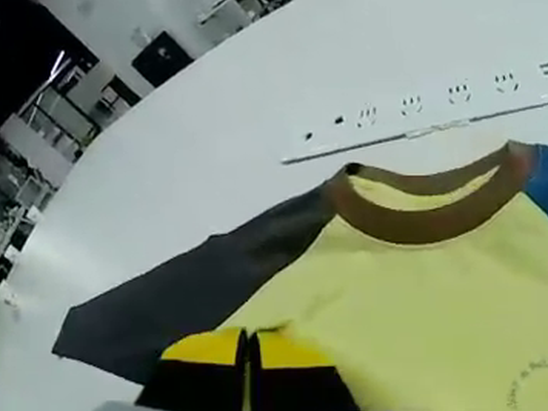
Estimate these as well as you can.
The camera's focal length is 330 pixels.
[request] What's the as-the-crow-flies distance from pixel <128, 79> to pixel <336, 359>?
[A] 1.7 m
[B] 12.2 m
[C] 6.3 m
[D] 3.2 m
[reply] D
[request] If I'm looking through this camera, how far away is pixel <320, 70>? No need to be exact.
[reply] 0.4 m
[request] Which is farther out, pixel <336, 359> or pixel <305, 119>?
[A] pixel <336, 359>
[B] pixel <305, 119>
[reply] B
[request] Which is further into the scene, pixel <182, 65> or pixel <128, 79>?
[A] pixel <128, 79>
[B] pixel <182, 65>
[reply] A
[request] I'd like to know which is nearer the camera: pixel <45, 188> or pixel <219, 30>.
[A] pixel <45, 188>
[B] pixel <219, 30>
[reply] B
